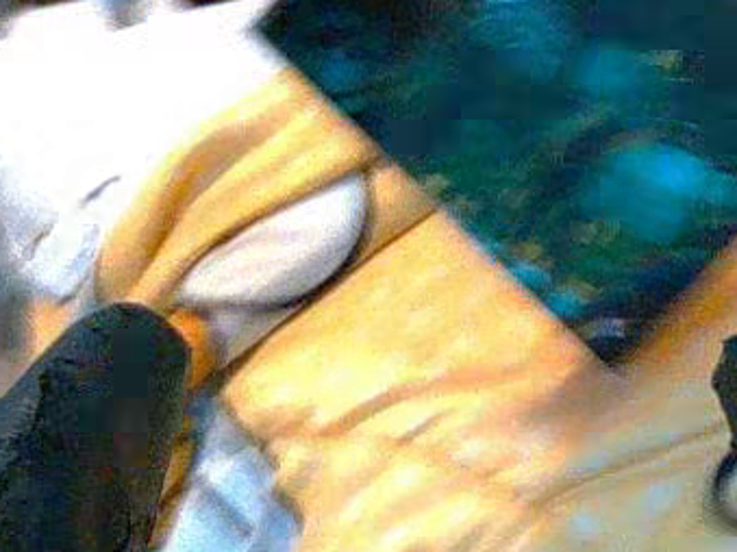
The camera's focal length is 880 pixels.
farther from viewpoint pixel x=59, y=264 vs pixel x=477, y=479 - pixel x=59, y=264
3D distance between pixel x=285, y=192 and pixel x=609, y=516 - 9 inches
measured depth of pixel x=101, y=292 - 19 inches
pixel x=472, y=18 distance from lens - 10 inches
